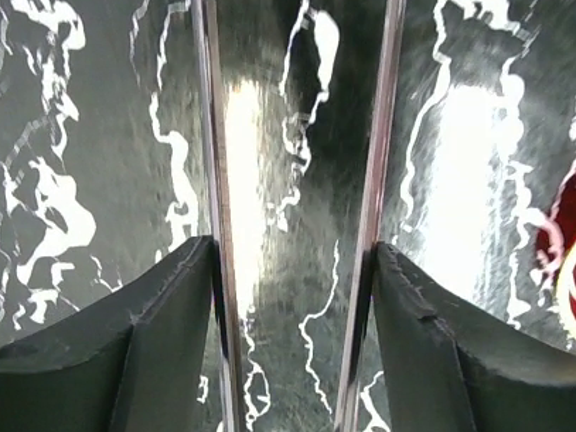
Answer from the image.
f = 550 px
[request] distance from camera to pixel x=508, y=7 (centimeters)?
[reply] 18.7
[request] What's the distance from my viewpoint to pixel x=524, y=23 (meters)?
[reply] 0.188
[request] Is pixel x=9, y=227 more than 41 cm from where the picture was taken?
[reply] no
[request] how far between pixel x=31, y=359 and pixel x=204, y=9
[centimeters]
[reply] 16.1
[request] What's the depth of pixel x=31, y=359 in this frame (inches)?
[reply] 2.9
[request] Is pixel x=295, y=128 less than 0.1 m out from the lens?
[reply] no
